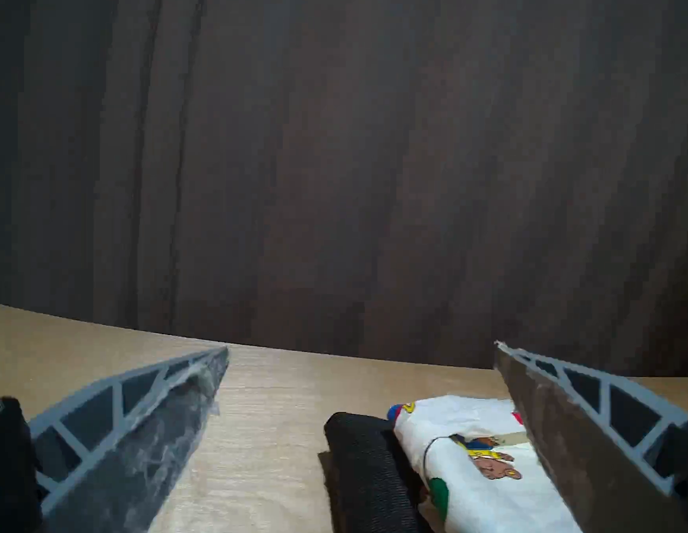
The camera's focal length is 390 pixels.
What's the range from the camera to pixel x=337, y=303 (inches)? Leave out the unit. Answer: 38
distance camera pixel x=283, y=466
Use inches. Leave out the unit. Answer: 11
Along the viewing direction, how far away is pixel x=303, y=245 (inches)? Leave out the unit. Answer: 35
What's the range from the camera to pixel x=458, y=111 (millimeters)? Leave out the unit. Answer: 800
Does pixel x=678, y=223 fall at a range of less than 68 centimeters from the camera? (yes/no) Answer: No
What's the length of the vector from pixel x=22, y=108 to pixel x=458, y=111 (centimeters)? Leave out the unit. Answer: 90
